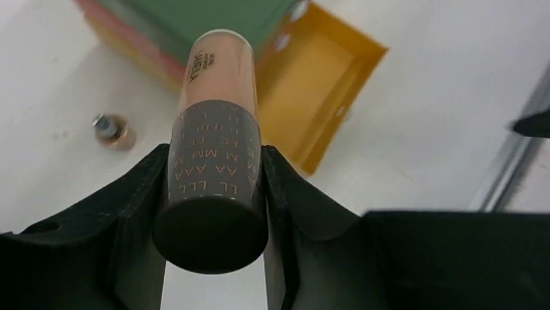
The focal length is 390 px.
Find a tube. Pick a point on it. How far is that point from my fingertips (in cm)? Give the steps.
Where the fingertips would meet: at (215, 155), depth ≈ 14.9 cm
Tube: at (219, 107), depth ≈ 12.7 cm
Forward = object depth - fingertip depth = 12.7 - 14.9 = -2.2 cm
Right of the fingertips ≈ 0.2 cm
Down from the fingertips ≈ -1.8 cm
Total distance = sqrt(forward^2 + right^2 + down^2) = sqrt((-2.2)^2 + 0.2^2 + (-1.8)^2) = 2.8 cm
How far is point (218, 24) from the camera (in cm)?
28.8
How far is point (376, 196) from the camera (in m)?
0.484
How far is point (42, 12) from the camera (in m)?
0.509
